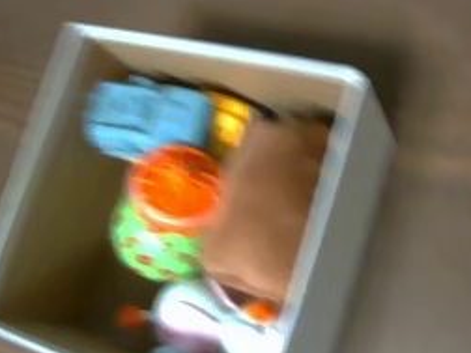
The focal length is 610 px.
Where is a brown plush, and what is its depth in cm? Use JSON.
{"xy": [273, 170], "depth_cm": 32.5}
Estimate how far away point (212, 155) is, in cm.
36.1
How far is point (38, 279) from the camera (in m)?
0.379
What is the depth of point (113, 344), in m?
0.395
